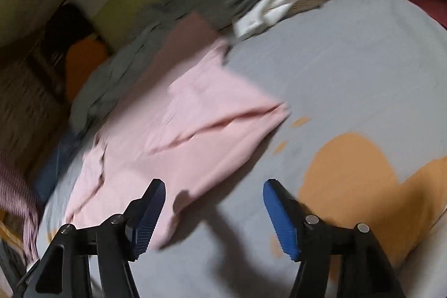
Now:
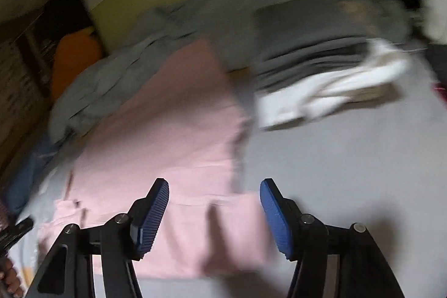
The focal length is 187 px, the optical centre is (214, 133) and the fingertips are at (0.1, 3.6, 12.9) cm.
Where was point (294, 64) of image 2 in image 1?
out of view
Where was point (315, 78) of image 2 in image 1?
out of view
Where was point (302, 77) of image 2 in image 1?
[257, 1]
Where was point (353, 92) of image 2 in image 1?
out of view
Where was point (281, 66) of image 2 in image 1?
out of view
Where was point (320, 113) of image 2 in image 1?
[275, 18]
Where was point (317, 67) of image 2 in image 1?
out of view
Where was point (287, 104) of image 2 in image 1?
[252, 18]
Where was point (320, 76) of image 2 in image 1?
out of view
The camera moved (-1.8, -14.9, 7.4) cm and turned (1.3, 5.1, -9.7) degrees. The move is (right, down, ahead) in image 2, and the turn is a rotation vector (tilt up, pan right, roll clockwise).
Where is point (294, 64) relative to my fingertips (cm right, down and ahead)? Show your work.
Same point in image 1: out of view, so can't triangulate
Depth by eye ≈ 20.3 cm
Right of the camera ≈ 9.8 cm
Down from the camera ≈ -8.5 cm
From the fingertips = (right, down, depth) - fingertips = (9.8, -8.5, 20.3) - (0.1, 3.6, 12.9) = (9.7, -12.1, 7.4) cm
Between the fingers? no
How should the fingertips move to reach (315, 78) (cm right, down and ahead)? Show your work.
Same point in image 1: out of view, so can't triangulate
Depth by eye ≈ 19.7 cm
Right of the camera ≈ 12.4 cm
Down from the camera ≈ -6.6 cm
From the fingertips = (right, down, depth) - fingertips = (12.4, -6.6, 19.7) - (0.1, 3.6, 12.9) = (12.3, -10.2, 6.8) cm
Between the fingers? no
